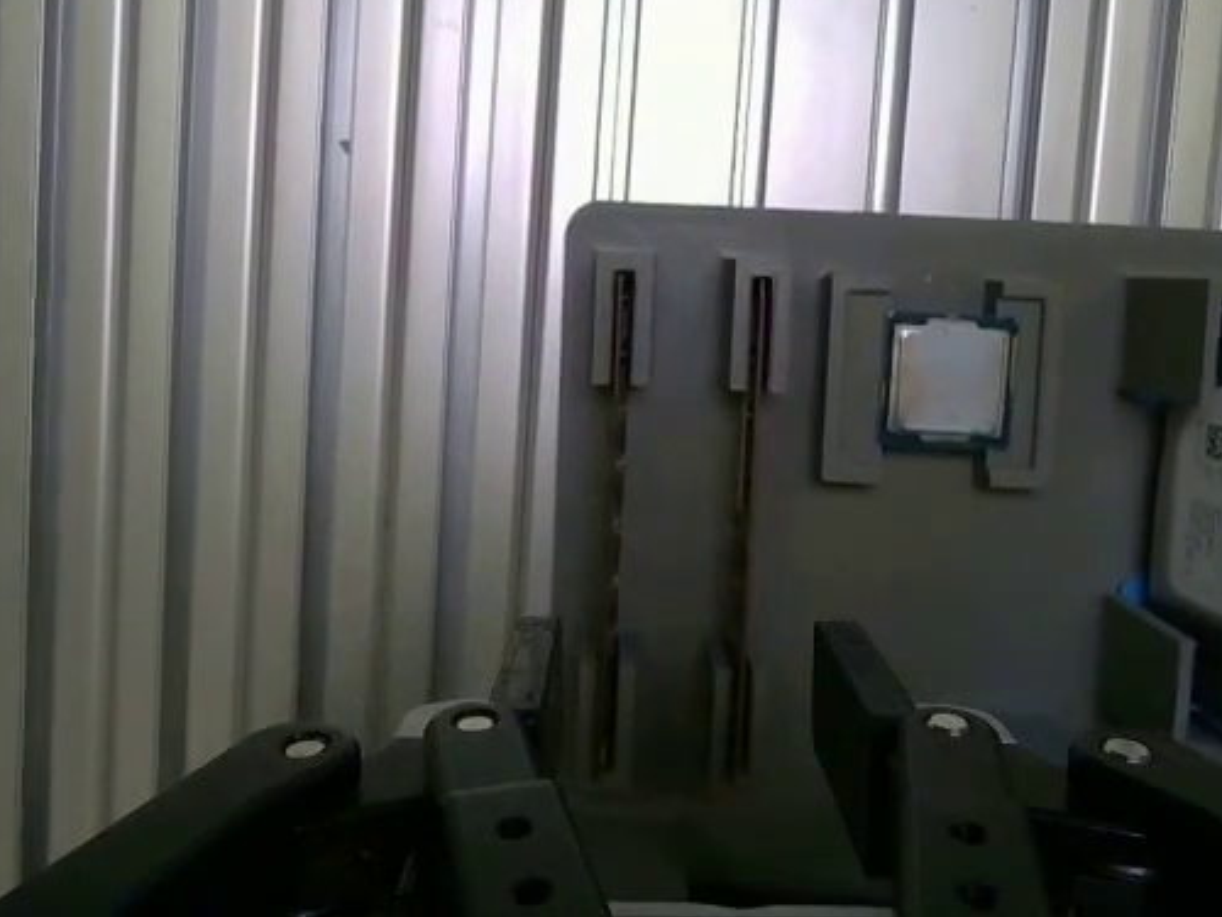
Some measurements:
**Question:** I'd like to know the width of the square silver processor at pixel (947, 360). Spell it out.
**Answer:** Three centimetres

**Question:** Find the distance between the square silver processor at pixel (947, 360) and the camera. Spell it out.
**Answer:** Twenty-six centimetres

